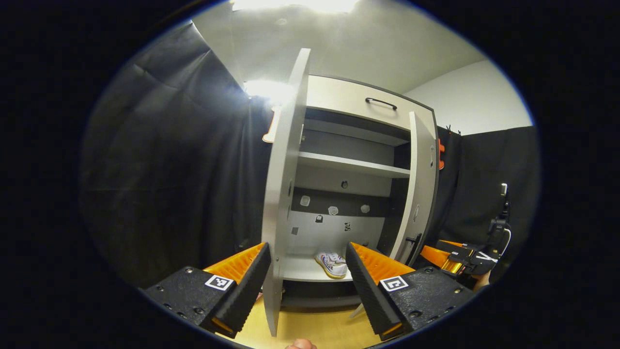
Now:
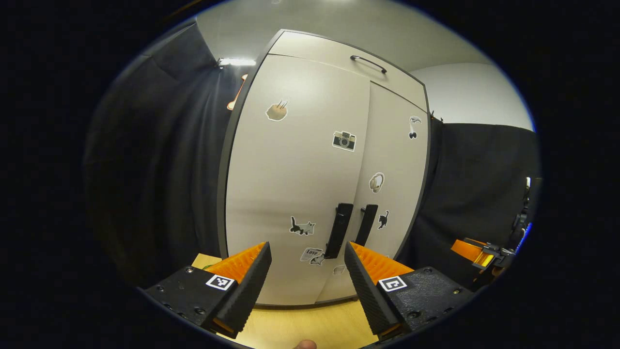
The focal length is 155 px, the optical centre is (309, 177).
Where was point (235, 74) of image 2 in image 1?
[264, 105]
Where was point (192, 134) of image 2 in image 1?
[231, 163]
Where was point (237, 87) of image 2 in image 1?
[269, 119]
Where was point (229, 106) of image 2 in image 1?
[264, 138]
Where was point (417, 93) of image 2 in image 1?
[426, 121]
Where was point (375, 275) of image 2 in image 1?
on the gripper
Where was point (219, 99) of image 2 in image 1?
[253, 131]
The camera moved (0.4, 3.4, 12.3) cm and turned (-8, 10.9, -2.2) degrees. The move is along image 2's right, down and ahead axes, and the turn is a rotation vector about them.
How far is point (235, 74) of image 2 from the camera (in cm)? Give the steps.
Match in image 1: (264, 105)
Lens distortion: too large to triangulate
Estimated depth ~ 77.5 cm
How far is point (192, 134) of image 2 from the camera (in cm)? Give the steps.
Match in image 1: (231, 163)
Lens distortion: too large to triangulate
Estimated depth ~ 71.2 cm
